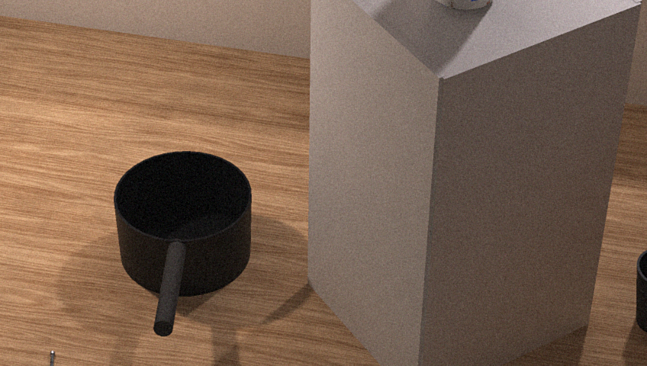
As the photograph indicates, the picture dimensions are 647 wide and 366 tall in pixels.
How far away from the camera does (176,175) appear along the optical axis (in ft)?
7.164

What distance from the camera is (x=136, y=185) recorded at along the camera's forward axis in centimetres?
215.6

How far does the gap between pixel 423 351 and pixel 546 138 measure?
0.286 metres

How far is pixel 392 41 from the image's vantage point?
1.718m

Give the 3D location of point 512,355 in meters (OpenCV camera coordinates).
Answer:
(0.224, 0.205, 2.020)

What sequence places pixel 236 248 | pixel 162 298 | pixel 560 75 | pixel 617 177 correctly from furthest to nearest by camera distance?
1. pixel 617 177
2. pixel 236 248
3. pixel 162 298
4. pixel 560 75

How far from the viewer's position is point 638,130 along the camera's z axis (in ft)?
7.744

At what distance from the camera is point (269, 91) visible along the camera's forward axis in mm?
2415

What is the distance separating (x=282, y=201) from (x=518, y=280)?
1.368ft

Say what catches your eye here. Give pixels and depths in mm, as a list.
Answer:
- pot [183, 212]: 2211 mm

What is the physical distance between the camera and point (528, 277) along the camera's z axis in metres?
1.942

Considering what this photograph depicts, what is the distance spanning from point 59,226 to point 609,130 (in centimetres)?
74.1

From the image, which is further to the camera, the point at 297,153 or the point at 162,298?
the point at 297,153

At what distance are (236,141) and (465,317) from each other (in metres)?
0.538

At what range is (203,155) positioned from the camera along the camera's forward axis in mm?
2161

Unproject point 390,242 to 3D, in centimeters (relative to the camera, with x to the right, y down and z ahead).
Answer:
(7.4, 6.5, 188.0)

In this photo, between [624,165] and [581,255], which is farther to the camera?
[624,165]

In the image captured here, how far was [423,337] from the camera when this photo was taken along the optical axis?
1901 millimetres
